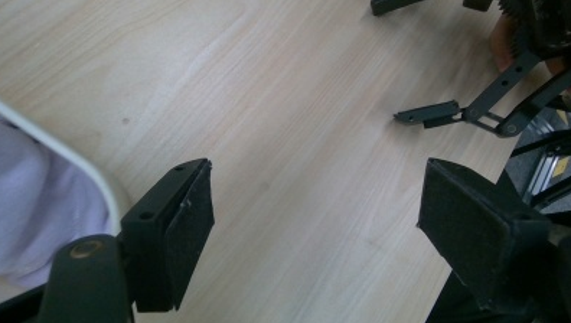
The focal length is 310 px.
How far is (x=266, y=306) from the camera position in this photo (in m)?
0.183

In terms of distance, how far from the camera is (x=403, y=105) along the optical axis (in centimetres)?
23.0

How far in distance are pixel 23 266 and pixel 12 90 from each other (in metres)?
0.084

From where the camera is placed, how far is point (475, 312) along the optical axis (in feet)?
1.105

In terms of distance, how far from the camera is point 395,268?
216 millimetres

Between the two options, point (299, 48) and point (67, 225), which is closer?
point (67, 225)

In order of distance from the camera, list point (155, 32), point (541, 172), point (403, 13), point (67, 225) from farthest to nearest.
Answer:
point (541, 172) > point (403, 13) > point (155, 32) > point (67, 225)

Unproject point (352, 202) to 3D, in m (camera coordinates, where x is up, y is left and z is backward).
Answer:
(-0.027, -0.045, -0.209)

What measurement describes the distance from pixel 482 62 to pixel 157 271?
0.973 ft

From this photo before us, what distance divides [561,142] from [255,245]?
1499 mm

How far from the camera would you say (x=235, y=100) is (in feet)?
0.617

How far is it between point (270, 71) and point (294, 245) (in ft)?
0.360

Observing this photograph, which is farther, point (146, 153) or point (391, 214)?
point (391, 214)

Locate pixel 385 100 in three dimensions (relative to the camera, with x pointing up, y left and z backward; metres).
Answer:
(0.044, -0.072, -0.226)

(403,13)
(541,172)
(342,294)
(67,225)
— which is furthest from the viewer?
(541,172)

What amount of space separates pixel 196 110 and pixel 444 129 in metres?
0.186

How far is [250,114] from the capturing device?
19.0cm

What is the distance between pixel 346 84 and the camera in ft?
0.707

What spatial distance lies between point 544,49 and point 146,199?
0.711 ft

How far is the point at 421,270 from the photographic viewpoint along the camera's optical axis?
22.3cm

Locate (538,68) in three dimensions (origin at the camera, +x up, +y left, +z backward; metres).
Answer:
(0.086, -0.232, -0.284)

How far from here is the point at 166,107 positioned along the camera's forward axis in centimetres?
17.4

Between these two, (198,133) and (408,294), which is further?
(408,294)
